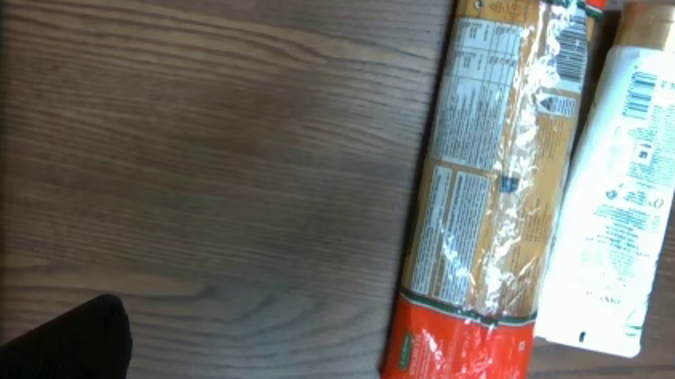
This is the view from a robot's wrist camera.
Question: To pick up the tube near <624, 167>, how wide is it across?
A. 5.7 centimetres
B. 12.0 centimetres
Answer: A

Question: Measure the tube near <624, 167> for me, longest side.
A. 44.0 centimetres
B. 10.0 centimetres
C. 21.0 centimetres
D. 92.0 centimetres
Answer: C

